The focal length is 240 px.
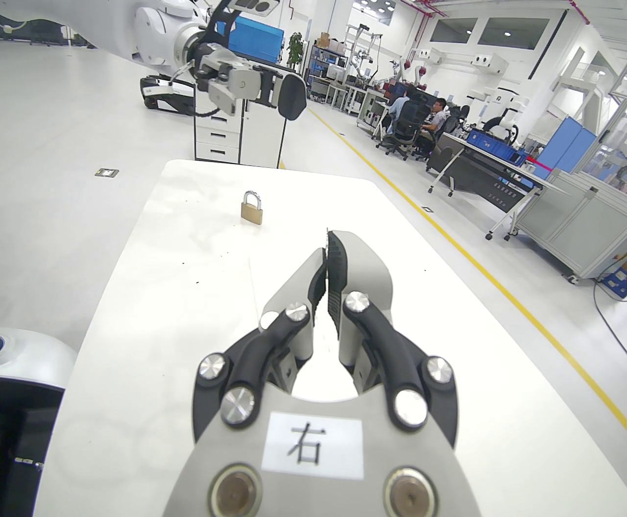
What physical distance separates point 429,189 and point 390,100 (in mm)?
2536

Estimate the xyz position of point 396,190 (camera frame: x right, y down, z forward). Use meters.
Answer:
(1.071, -0.719, 3.013)

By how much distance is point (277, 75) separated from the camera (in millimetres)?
297

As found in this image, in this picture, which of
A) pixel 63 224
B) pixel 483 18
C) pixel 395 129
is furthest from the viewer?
pixel 483 18

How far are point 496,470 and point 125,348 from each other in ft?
1.378

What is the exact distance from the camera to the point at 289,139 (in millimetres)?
3528

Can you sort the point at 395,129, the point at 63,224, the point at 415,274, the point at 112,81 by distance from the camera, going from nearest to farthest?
1. the point at 415,274
2. the point at 63,224
3. the point at 112,81
4. the point at 395,129

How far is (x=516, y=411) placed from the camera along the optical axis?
27.2 cm

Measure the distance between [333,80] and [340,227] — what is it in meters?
6.509

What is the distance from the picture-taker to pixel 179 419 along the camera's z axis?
0.203 m

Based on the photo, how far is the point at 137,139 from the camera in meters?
2.004

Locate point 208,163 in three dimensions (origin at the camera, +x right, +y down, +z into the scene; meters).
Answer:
(-0.280, -0.218, 0.610)

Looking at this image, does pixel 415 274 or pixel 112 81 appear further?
pixel 112 81

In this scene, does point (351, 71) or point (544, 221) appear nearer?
point (544, 221)

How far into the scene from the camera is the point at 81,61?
355.7 centimetres

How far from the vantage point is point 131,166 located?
5.414 ft

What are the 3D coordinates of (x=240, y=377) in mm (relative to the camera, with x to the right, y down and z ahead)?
(-21, 38, 64)

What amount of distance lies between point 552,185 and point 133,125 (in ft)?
14.727

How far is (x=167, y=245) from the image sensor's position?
36.6cm

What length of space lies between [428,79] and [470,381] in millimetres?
7951

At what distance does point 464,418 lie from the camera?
0.254 meters

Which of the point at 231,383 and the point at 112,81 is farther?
the point at 112,81

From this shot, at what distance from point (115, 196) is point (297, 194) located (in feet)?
4.643
